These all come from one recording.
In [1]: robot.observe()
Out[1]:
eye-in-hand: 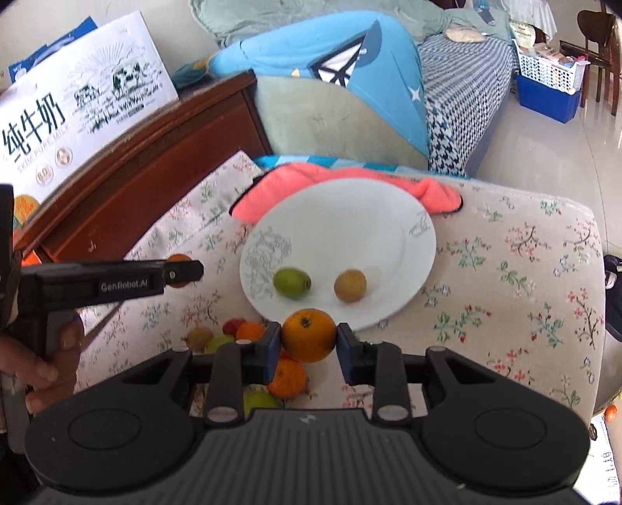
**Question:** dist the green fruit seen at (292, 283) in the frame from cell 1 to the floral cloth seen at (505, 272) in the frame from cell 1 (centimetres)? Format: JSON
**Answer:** {"estimate_cm": 20.5}

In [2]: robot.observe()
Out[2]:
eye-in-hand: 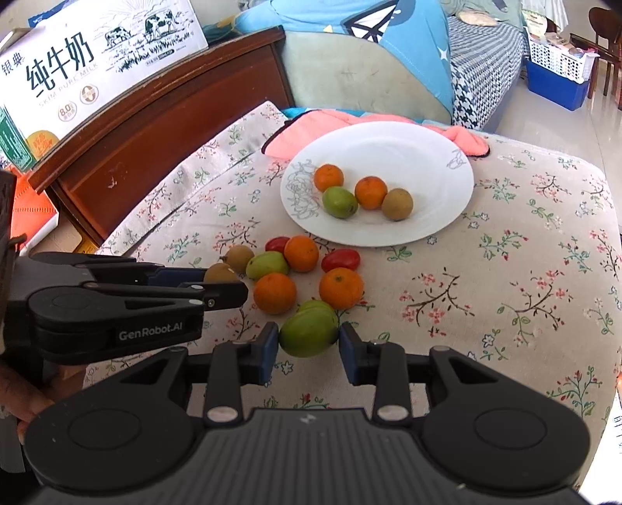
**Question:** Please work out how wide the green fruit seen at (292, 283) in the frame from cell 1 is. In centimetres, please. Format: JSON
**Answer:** {"estimate_cm": 3.7}

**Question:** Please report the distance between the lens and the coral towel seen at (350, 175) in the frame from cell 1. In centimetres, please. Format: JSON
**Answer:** {"estimate_cm": 36.1}

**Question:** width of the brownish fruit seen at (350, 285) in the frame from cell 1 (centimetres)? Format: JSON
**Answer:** {"estimate_cm": 2.9}

